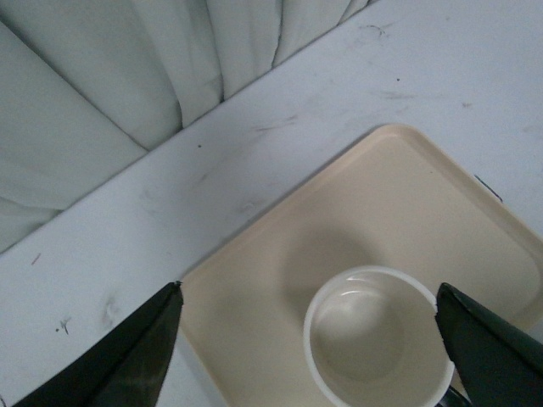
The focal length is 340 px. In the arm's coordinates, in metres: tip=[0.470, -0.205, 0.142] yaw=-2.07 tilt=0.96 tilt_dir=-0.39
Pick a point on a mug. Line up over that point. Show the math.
Mug: pixel (377, 340)
Where the gripper would land: (310, 324)
Offset right in the picture: about 0.053 m
Offset up in the picture: about -0.006 m
Picture right, in the arm's axes = (cos(yaw), sin(yaw)) = (cos(-2.07), sin(-2.07)) = (-0.479, -0.878)
Picture up, in the arm's axes = (-sin(yaw), cos(yaw)) = (0.878, -0.479)
Move = offset right * picture right + offset up * picture up = 0.053 * (-0.479, -0.878) + (-0.006) * (0.878, -0.479) = (-0.031, -0.044) m
Goal = tip + move = (0.470, -0.205) + (-0.031, -0.044) = (0.439, -0.249) m
Length of the move = sqrt((-0.031)^2 + (-0.044)^2) = 0.054 m
Lined up to begin with (within 0.02 m)? 0.054 >= 0.02, so no
